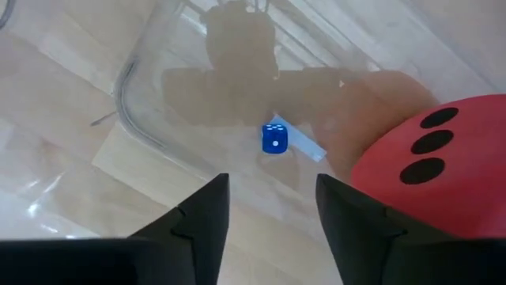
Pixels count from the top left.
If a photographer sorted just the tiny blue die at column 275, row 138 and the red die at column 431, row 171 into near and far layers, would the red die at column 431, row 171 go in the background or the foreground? The foreground
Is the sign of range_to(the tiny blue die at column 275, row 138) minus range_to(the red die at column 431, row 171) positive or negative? Positive
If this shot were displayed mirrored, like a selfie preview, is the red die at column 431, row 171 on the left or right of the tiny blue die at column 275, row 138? Left
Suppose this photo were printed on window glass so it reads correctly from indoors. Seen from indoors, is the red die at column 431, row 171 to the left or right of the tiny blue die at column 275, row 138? Right
